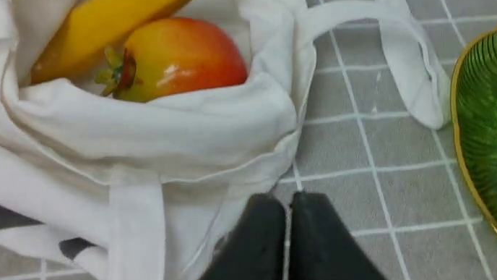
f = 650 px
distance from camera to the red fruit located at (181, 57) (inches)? About 13.8 in
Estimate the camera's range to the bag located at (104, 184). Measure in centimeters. About 31.7 cm
